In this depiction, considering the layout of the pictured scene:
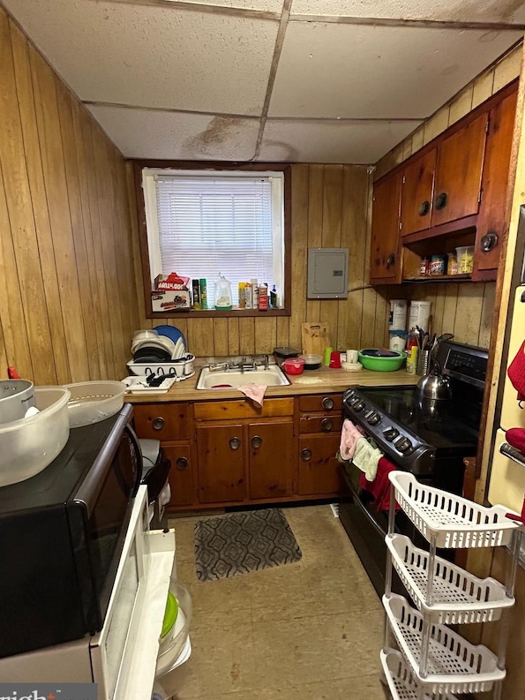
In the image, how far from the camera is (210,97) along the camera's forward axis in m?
1.54

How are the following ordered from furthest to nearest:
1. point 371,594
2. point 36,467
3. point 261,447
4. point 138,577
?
point 261,447, point 371,594, point 138,577, point 36,467

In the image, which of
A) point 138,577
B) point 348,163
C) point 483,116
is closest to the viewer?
point 138,577

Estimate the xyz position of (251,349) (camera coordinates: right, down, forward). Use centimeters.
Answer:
(-9, -1, 261)

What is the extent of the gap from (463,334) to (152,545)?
1.85m

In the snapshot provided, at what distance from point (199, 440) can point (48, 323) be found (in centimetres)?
107

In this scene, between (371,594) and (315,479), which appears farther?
(315,479)

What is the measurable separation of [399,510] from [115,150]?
253 centimetres

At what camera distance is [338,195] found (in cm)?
248

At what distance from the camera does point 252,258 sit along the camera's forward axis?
8.51 feet

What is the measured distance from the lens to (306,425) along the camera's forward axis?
2.06 m

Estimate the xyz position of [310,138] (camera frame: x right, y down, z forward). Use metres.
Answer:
(0.29, -1.28, 2.00)

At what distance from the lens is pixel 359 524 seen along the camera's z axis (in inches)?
71.0

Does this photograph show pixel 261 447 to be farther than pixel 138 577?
Yes

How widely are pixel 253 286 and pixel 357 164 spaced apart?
118 cm

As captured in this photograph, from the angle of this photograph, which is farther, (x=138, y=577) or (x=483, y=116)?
(x=483, y=116)

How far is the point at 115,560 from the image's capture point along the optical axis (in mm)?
678

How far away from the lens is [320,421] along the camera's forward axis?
2.07 meters

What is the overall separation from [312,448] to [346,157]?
1.99 meters

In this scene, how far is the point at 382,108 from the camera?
169cm

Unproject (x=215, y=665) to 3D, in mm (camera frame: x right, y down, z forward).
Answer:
(-186, 1250, 1332)

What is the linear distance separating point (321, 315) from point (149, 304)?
1324mm

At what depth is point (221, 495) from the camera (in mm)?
2101
